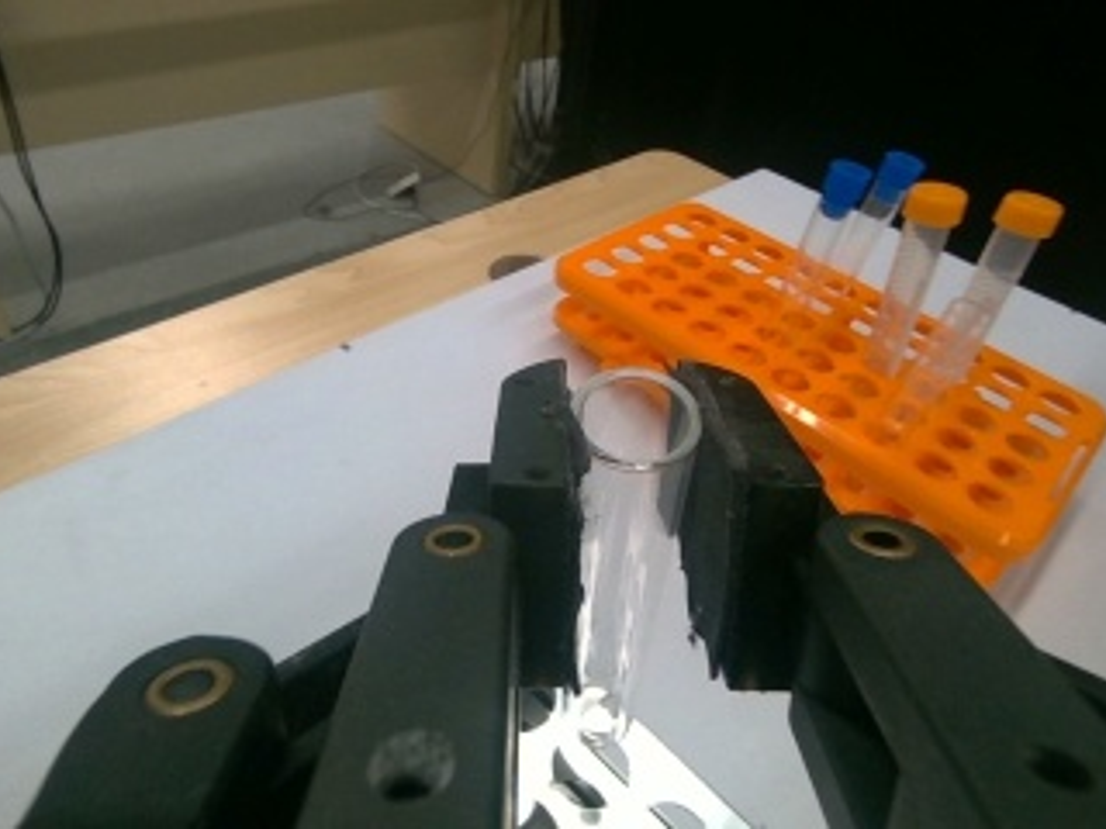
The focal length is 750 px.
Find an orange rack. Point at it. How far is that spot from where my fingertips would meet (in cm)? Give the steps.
Where the fingertips would meet: at (612, 427), depth: about 11.2 cm
Orange rack: at (675, 298), depth: about 36.7 cm
Forward = object depth - fingertip depth = 36.7 - 11.2 = 25.5 cm
Right of the fingertips: about 5.4 cm
Down from the fingertips: about -5.9 cm
Total distance = sqrt(forward^2 + right^2 + down^2) = sqrt(25.5^2 + 5.4^2 + (-5.9)^2) = 26.7 cm
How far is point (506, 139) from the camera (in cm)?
187.3
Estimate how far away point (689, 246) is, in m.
0.406
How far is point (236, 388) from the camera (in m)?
0.358
